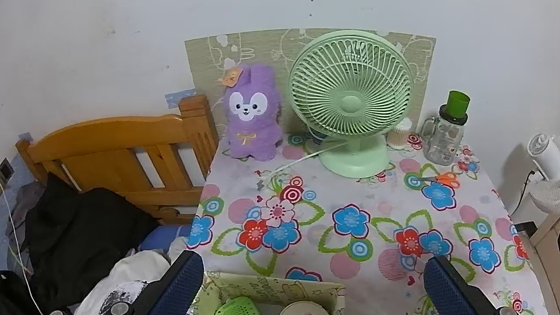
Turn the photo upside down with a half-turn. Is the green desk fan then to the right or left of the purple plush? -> left
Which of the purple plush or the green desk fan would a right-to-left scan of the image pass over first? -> the green desk fan
